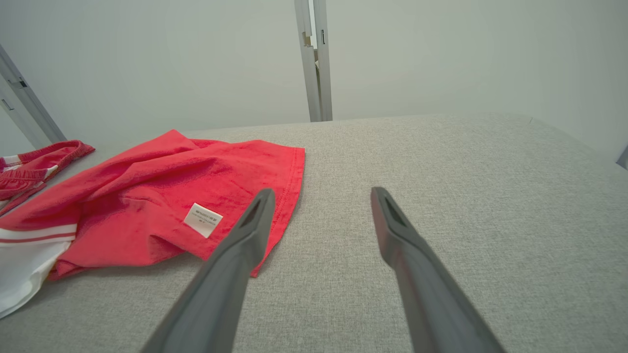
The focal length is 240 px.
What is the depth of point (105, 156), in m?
0.456
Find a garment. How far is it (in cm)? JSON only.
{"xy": [120, 205], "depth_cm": 24.9}
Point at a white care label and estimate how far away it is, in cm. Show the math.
Pixel: (203, 218)
Edge pixels: (190, 209), (215, 227)
Apparent size = √((215 − 190)² + (227 − 209)²) = 31 px
Physical size ≈ 2.6 cm
Depth = focal length × physical size ÷ apparent size = 240 × 2.6 ÷ 31 = 20.1 cm
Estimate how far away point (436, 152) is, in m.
0.343
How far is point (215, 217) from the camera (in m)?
0.207
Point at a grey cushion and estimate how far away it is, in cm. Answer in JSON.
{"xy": [511, 196], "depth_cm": 26.0}
